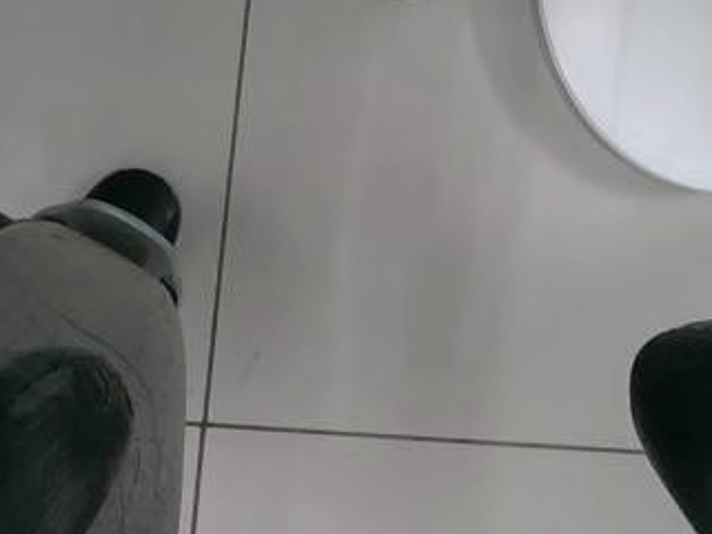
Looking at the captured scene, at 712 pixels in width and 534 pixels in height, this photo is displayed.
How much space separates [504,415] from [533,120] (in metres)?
0.216

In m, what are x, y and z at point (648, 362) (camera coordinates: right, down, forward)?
(0.033, 0.011, 0.103)

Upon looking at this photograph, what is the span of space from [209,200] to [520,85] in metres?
0.232

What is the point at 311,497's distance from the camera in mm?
648

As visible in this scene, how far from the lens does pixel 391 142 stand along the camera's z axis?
62.9cm

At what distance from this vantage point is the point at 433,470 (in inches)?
26.25

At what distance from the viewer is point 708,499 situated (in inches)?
3.60

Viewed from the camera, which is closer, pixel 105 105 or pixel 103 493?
pixel 103 493

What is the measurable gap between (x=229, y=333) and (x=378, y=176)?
0.494 ft

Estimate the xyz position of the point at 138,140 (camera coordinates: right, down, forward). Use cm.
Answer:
(-14.6, -8.5, 59.6)

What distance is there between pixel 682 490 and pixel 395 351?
1.812ft

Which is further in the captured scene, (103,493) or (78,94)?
(78,94)

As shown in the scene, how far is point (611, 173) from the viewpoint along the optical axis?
0.666 m

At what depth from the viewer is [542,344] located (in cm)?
67.2

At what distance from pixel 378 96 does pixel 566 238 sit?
0.567ft

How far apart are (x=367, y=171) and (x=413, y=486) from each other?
23.3 cm

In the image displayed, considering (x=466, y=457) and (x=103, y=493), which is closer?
(x=103, y=493)

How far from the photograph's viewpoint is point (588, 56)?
1.967ft

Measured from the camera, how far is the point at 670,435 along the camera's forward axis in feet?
0.322

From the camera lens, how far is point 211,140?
0.605 meters

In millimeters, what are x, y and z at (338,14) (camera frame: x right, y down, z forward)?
(-13, -171, 613)
